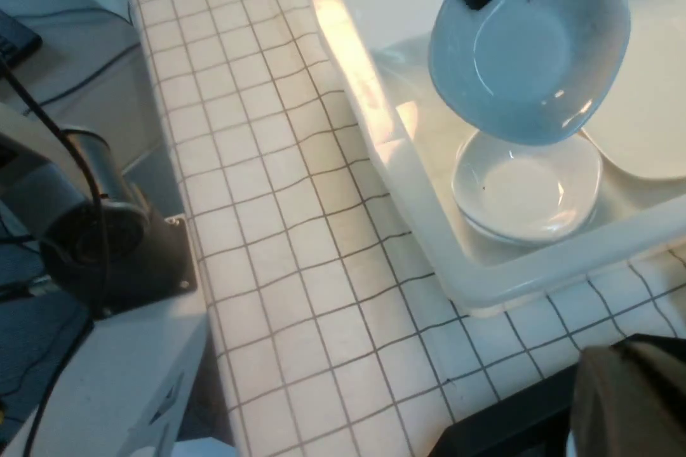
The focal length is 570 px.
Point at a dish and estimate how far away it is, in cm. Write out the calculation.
Pixel: (526, 54)
Edge pixels: (430, 72), (616, 72)
Span in pixels = 616 − 430 = 186 px
True span ≈ 13.3 cm
Distance = focal length × true span ÷ span in pixels = 570 × 13.3 ÷ 186 = 40.8 cm
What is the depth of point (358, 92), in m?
0.441
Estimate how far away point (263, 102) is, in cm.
61.3
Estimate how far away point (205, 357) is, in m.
0.522
